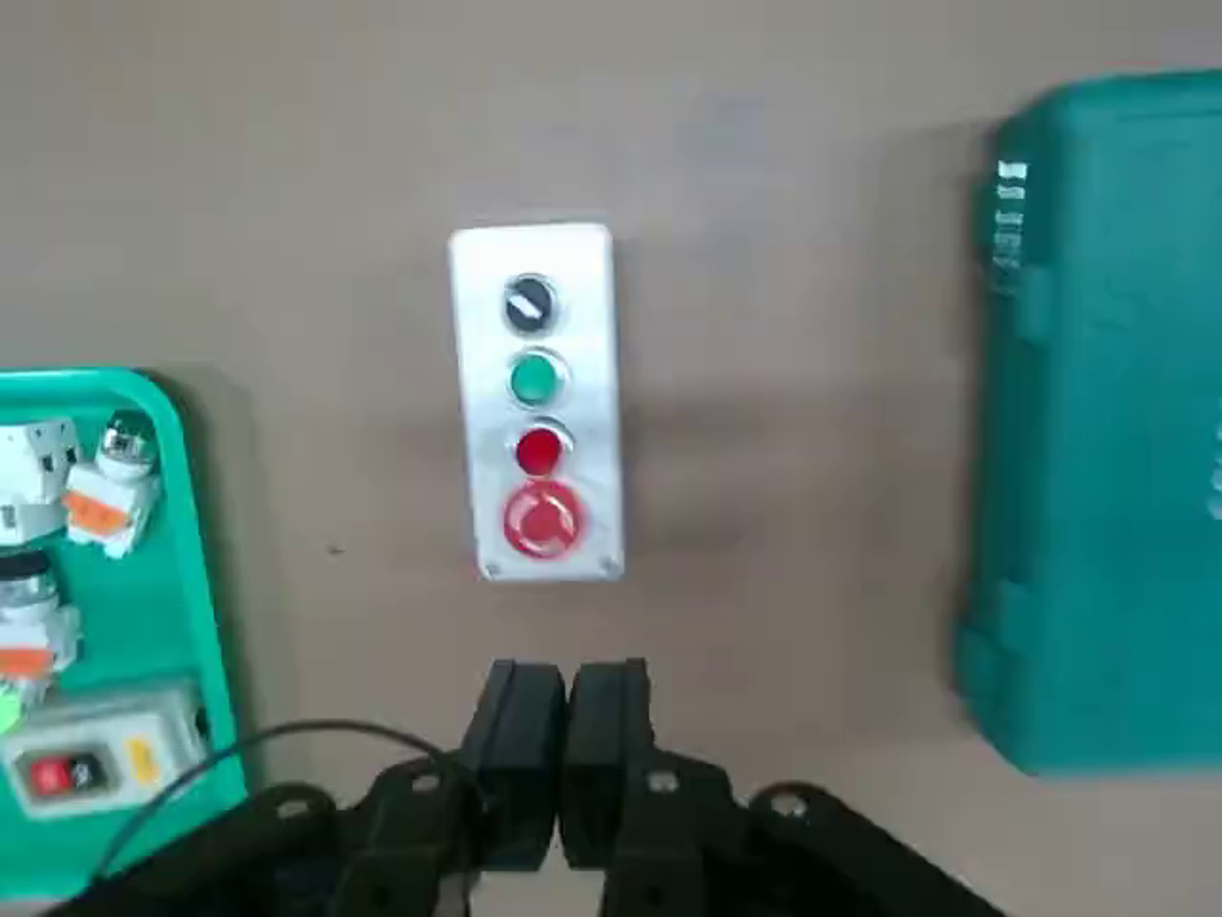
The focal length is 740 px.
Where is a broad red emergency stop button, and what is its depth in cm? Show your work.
Pixel: (545, 520)
Opposite edges: (505, 520), (583, 520)
Apparent size = 583 − 505 = 78 px
Real size ≈ 3.7 cm
Depth = focal length × real size / apparent size = 740 × 3.7 / 78 = 35.1 cm
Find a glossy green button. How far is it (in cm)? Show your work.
Pixel: (537, 381)
Opposite edges: (536, 352), (536, 405)
Apparent size = 405 − 352 = 53 px
Real size ≈ 2.4 cm
Depth = focal length × real size / apparent size = 740 × 2.4 / 53 = 33.5 cm
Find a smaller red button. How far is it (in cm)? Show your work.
Pixel: (541, 447)
Opposite edges: (522, 469), (557, 433)
Apparent size = √((557 − 522)² + (469 − 433)²) = 50 px
Real size ≈ 2.3 cm
Depth = focal length × real size / apparent size = 740 × 2.3 / 50 = 34.0 cm
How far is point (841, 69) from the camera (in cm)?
37.2
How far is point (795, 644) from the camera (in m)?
0.450
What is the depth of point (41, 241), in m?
0.400
